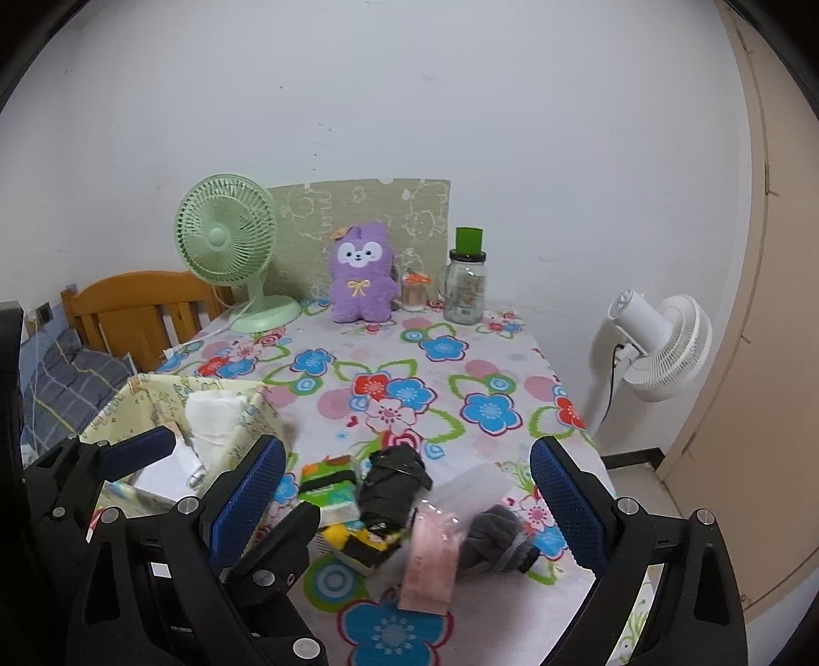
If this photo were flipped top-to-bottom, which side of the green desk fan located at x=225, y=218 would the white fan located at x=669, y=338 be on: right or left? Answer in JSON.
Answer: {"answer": "right"}
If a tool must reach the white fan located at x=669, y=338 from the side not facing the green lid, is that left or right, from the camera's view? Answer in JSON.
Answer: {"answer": "right"}
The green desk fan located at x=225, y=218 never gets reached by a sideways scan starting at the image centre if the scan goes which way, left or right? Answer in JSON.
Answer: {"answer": "right"}
